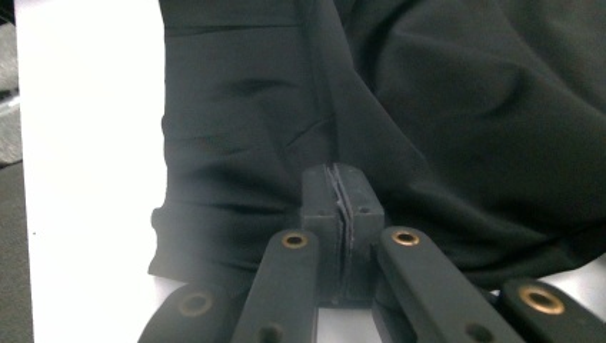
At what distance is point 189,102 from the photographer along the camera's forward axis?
12.7 cm

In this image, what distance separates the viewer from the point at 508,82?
11.0 cm

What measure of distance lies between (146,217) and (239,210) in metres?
0.048

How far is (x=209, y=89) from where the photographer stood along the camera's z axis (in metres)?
0.129

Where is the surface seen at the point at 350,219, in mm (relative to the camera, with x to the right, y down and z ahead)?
(12, 12, 74)

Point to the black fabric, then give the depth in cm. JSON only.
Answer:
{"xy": [463, 92], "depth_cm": 11.0}

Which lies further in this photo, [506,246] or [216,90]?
[216,90]

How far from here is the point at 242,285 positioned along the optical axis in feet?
0.293

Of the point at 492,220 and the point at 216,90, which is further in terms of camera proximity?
the point at 216,90

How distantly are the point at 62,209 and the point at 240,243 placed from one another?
0.294 ft

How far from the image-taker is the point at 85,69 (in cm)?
16.4

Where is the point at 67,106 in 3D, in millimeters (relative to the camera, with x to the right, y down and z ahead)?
(-117, -32, 153)

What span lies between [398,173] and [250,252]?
52 millimetres

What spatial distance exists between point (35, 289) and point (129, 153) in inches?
2.42

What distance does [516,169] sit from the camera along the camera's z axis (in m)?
0.096

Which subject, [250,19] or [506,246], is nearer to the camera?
[506,246]

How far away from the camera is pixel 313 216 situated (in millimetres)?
74

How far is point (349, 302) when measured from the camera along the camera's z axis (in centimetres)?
8.1
